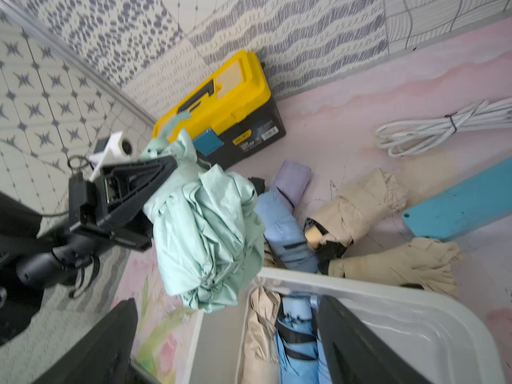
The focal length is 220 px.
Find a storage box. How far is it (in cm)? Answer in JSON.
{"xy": [235, 124], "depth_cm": 49.8}
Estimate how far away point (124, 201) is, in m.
0.205
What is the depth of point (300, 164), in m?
0.454
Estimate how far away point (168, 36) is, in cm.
58.9
